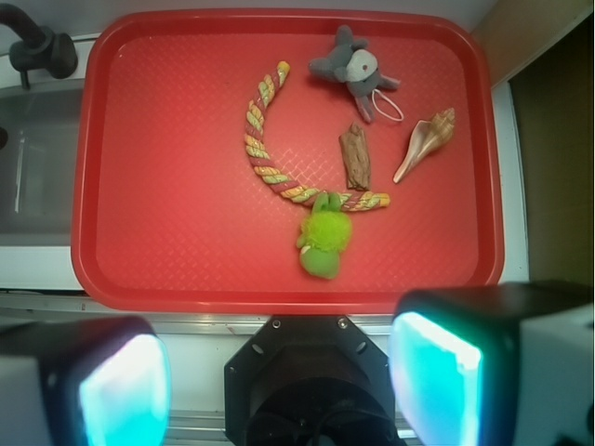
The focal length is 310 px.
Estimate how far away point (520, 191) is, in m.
0.31
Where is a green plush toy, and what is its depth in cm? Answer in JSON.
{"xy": [323, 239], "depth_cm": 26.0}
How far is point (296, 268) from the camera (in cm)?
29.2
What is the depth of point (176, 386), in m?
0.28
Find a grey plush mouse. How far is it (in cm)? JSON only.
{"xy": [359, 70], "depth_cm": 27.3}
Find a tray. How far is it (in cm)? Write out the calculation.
Location: (168, 241)
Opposite edges: (78, 162), (496, 162)
Apparent size = 496 - 78 = 418 px
Real size ≈ 40.5 cm
Distance from the camera = focal length × real size / apparent size = 310 × 40.5 / 418 = 30.0 cm
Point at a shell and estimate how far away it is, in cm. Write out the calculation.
Location: (426, 145)
Opposite edges: (412, 132), (430, 152)
Apparent size = √((430 - 412)² + (152 - 132)²) = 27 px
Real size ≈ 2.6 cm
Distance from the camera = focal length × real size / apparent size = 310 × 2.6 / 27 = 29.9 cm
